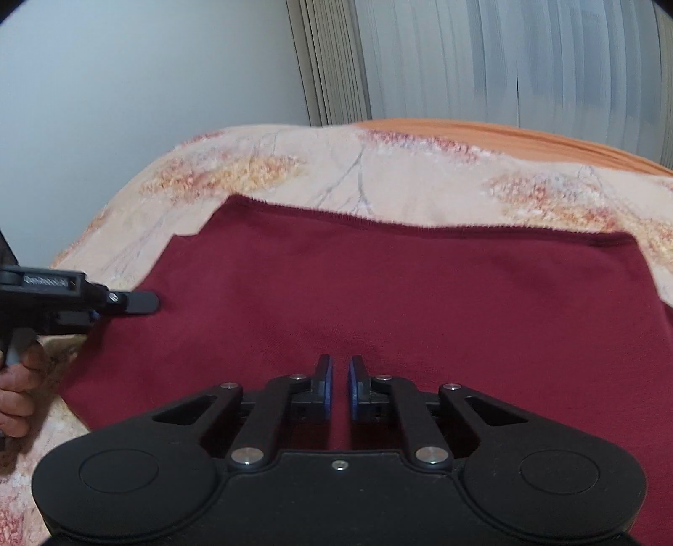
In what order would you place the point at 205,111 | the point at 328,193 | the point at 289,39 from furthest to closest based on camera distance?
the point at 289,39
the point at 205,111
the point at 328,193

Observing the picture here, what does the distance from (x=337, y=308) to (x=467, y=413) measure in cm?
14.3

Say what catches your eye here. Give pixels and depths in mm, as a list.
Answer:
- grey wall (125, 84): 994 mm
- curtains (504, 63): 1523 mm
- orange sheet (504, 134): 832 mm
- dark red folded garment (378, 294): 216 mm
- floral bedspread (378, 167): 370 mm

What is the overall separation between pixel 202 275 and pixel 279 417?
209mm

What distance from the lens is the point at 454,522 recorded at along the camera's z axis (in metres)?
0.038

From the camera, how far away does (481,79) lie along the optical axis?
1685 millimetres

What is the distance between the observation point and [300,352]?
18.5cm

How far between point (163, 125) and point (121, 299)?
1.597 m

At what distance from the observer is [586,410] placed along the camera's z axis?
11.0 cm

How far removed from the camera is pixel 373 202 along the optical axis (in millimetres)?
313

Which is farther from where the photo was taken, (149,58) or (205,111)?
(205,111)

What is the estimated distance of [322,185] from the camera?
36.5 centimetres

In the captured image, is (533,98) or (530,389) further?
(533,98)

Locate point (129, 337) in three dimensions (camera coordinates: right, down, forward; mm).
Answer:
(-162, 36, 200)

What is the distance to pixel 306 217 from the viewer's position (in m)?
0.289

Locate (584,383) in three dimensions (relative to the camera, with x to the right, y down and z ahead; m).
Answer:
(0.126, 0.048, 0.122)

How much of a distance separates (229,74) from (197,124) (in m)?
0.448

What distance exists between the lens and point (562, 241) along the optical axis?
0.650ft
